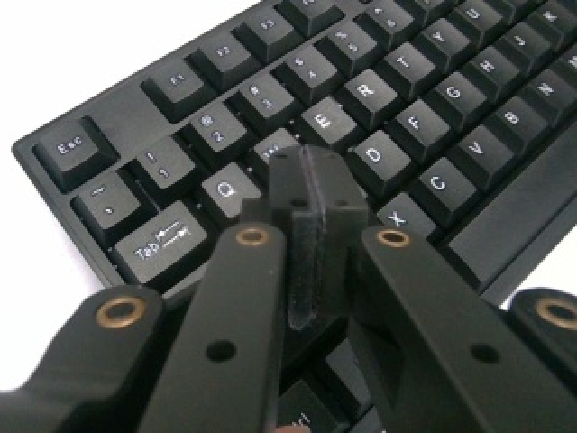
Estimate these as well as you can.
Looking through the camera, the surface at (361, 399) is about 9.6 cm away.
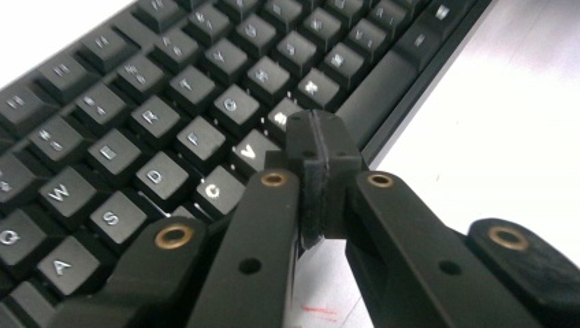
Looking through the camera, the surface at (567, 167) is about 14.0 cm away.
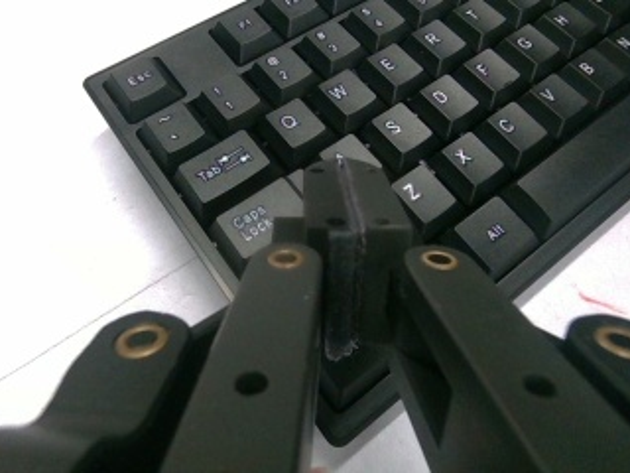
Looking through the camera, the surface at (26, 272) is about 12.1 cm away.
